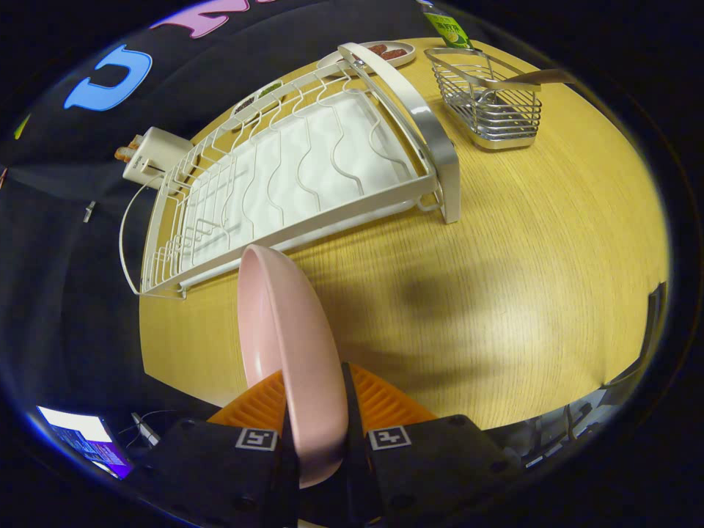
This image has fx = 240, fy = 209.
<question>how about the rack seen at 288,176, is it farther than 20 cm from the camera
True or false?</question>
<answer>true</answer>
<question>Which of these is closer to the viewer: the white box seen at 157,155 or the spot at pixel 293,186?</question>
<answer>the spot at pixel 293,186</answer>
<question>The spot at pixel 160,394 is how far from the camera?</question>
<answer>60.3 cm</answer>
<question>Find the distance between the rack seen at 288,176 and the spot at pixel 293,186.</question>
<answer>2.3 cm</answer>
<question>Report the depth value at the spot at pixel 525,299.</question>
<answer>14.1 cm</answer>
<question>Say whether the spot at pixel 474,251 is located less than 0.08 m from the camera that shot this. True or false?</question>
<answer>false</answer>
